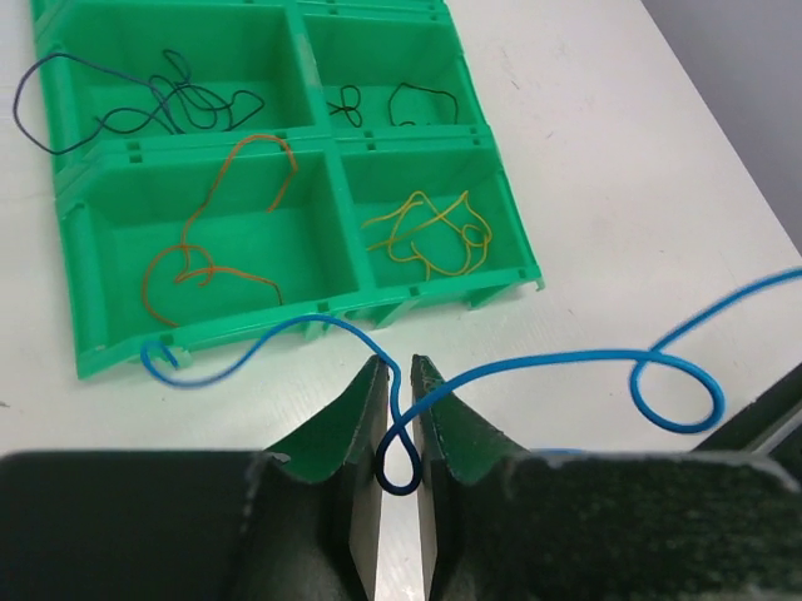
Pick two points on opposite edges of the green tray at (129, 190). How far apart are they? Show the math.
True size ≈ 30.8 cm
Opposite edges: (56, 189), (490, 132)
Apparent size = √((490 - 56)² + (189 - 132)²) = 438 px
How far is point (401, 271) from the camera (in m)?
0.414
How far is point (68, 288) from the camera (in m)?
0.303
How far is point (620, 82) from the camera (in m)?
0.596
